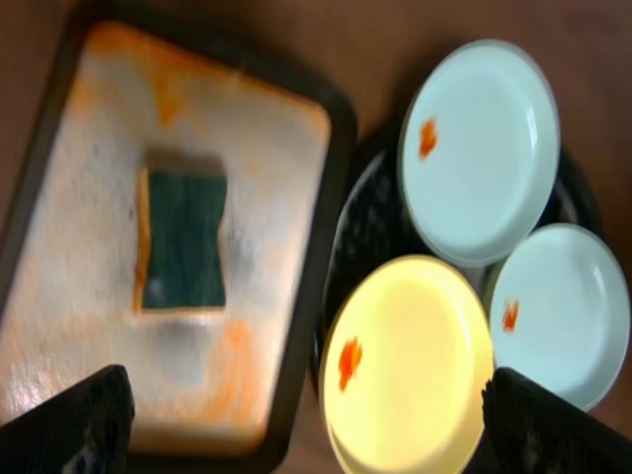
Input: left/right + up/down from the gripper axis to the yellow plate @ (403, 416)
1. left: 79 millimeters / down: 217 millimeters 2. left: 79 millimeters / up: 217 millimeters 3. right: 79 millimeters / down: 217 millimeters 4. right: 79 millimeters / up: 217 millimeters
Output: 3
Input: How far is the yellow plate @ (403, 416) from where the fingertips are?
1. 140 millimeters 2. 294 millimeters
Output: 2
